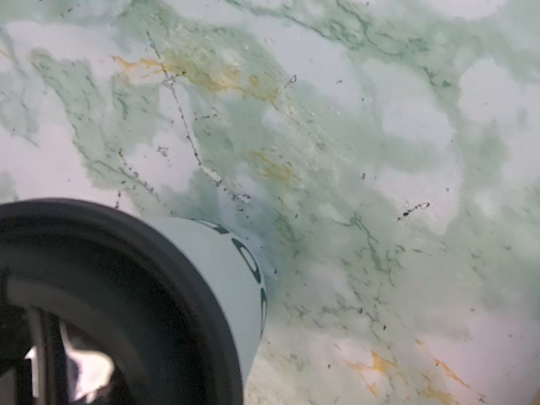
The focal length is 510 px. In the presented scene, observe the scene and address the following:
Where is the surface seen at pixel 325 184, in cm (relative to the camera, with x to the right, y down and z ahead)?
(2.6, -0.8, 22.0)

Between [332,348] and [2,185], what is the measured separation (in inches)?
6.30

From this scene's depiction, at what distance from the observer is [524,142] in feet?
0.675

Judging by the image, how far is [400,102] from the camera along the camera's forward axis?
8.38 inches

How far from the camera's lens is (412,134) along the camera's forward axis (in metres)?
0.213

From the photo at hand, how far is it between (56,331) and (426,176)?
156mm

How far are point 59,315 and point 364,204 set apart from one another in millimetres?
140

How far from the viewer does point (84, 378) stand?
10.7 cm

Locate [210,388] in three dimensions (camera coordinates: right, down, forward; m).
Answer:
(-0.012, 0.037, 0.119)

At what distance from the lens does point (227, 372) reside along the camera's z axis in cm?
11.9

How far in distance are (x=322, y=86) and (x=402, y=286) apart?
0.088 meters

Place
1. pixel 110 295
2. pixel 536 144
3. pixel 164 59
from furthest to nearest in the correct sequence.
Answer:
pixel 164 59 → pixel 536 144 → pixel 110 295

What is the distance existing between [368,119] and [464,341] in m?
0.097

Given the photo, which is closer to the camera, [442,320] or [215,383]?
[215,383]

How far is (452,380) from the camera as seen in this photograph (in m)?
0.215

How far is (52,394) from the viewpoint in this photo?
0.352 feet

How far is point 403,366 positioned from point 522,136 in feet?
0.345

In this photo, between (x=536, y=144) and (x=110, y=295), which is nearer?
(x=110, y=295)

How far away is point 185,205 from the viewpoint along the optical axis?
0.229 meters

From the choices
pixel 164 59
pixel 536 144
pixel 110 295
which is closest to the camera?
pixel 110 295

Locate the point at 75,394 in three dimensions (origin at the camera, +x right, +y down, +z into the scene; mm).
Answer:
(-36, 34, 107)

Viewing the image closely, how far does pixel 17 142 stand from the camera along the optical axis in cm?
24.0

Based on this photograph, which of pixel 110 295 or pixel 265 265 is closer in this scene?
pixel 110 295
